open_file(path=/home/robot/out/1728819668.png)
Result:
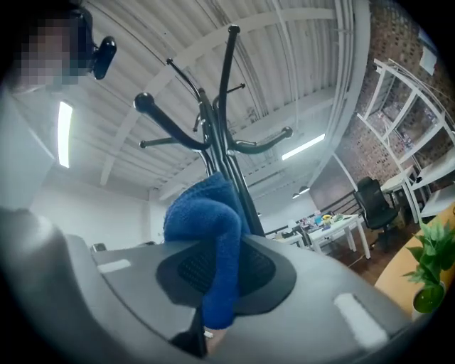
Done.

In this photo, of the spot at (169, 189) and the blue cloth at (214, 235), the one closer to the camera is the blue cloth at (214, 235).
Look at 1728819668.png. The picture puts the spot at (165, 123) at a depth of 0.096 metres.
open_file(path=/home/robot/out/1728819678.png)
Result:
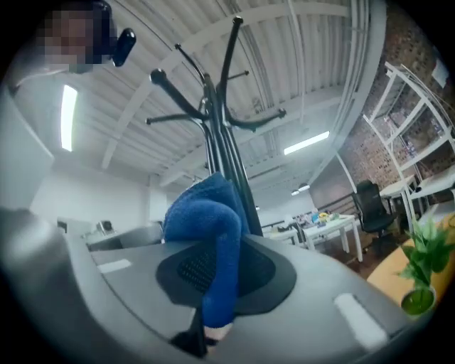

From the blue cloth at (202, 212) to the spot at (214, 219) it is 0.011 metres.
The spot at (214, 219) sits 0.082 metres from the camera.
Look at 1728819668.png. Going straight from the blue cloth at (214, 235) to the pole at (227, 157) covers 0.106 metres.
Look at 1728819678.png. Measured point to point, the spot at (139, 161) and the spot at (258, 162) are 3.625 metres apart.
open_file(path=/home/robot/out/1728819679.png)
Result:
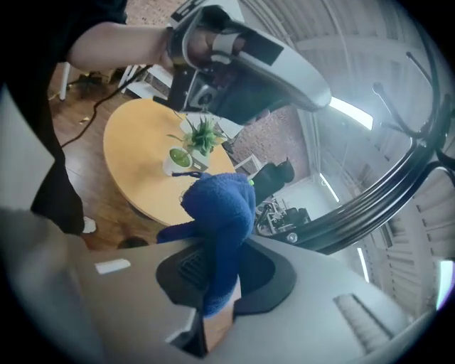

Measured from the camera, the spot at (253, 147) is 3.127 metres away.
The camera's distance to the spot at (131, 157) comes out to 0.301 metres.
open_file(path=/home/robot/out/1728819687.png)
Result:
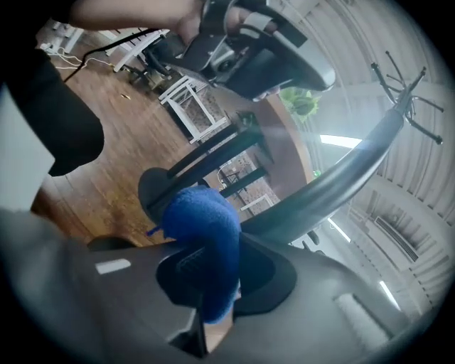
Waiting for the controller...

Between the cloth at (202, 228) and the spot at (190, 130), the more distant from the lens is the spot at (190, 130).
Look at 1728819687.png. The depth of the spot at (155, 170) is 0.772 metres.
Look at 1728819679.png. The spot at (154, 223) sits 0.850 metres from the camera.
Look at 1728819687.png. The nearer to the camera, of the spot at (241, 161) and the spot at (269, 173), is the spot at (269, 173).
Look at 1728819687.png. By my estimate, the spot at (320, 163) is 2.481 metres from the camera.
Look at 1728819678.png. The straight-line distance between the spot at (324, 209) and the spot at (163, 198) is 4.880 metres.
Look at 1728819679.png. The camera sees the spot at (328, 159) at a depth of 2.665 metres.
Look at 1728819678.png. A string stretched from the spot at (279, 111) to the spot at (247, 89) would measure 1.808 metres.
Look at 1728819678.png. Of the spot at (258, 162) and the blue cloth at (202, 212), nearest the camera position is the blue cloth at (202, 212).
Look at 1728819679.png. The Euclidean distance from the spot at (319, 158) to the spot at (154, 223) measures 4.620 metres.
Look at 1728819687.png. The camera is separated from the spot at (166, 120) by 1.444 metres.
